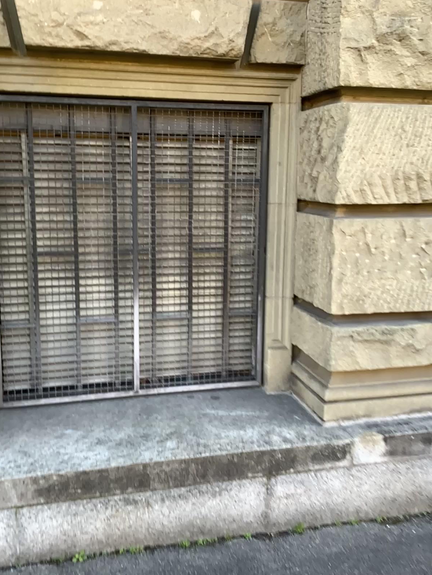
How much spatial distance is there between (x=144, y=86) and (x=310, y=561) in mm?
2241

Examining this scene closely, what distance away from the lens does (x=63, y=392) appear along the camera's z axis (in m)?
3.10

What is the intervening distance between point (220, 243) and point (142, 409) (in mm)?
964

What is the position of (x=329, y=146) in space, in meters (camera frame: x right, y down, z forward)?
(0.54, -0.68, 2.74)

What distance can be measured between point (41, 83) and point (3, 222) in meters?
0.69

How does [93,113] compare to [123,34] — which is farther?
[93,113]

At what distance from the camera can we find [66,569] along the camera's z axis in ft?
7.81

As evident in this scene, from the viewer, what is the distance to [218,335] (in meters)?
3.25

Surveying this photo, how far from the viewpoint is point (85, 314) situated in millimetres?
3055

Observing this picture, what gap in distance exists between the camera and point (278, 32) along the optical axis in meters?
2.75

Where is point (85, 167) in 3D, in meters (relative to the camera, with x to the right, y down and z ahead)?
(-0.66, -0.60, 2.88)

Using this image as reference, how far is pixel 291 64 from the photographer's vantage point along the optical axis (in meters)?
2.79

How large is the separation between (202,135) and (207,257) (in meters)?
0.65

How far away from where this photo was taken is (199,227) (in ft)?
10.2

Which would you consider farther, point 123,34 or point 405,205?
point 405,205

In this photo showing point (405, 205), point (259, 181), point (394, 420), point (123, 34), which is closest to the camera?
point (123, 34)

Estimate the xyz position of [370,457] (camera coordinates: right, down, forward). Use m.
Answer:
(0.72, 0.80, 2.76)

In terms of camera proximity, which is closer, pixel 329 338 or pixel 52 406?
pixel 329 338

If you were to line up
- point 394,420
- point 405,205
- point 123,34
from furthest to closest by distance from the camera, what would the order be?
1. point 394,420
2. point 405,205
3. point 123,34

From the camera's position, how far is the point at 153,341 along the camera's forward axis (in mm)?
3185

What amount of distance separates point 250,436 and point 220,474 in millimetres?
216

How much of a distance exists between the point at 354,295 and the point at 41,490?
1591mm

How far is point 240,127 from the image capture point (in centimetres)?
302
